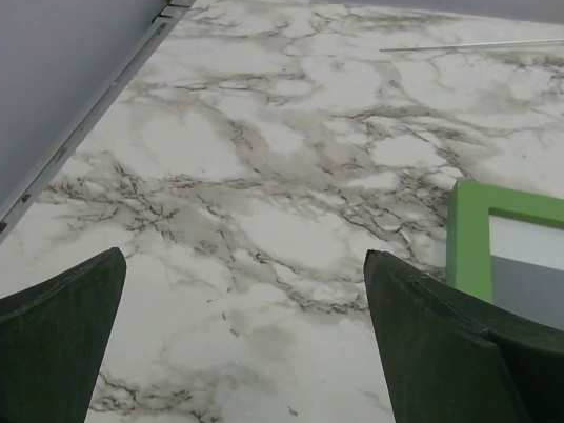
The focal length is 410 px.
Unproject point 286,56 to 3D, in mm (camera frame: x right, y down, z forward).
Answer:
(5, -161, 427)

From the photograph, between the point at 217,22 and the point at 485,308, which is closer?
the point at 485,308

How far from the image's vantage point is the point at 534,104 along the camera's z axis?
382 mm

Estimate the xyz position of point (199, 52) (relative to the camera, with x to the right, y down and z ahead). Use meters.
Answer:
(-0.088, -0.168, 0.430)

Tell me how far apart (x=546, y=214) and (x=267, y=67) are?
275mm

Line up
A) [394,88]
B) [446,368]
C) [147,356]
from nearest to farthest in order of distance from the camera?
[446,368], [147,356], [394,88]

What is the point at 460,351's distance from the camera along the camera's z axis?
81 mm

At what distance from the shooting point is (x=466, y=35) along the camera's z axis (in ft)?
1.514

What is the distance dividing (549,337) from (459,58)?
1.381 ft

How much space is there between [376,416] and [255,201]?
159mm

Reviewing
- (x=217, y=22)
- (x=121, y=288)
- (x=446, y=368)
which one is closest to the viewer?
(x=446, y=368)

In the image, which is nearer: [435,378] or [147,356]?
[435,378]

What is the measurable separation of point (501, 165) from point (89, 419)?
33.2 centimetres

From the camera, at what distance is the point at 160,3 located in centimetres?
54.3

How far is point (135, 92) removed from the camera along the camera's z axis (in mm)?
385

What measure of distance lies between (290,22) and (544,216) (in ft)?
1.103

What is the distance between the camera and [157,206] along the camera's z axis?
0.975ft

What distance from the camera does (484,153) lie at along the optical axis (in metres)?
0.340

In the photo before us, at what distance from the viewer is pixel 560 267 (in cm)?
26.8

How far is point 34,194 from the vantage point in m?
0.309

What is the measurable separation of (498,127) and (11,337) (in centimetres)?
38.2

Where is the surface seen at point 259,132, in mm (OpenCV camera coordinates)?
(-20, -68, 351)

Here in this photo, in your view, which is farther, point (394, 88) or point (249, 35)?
point (249, 35)
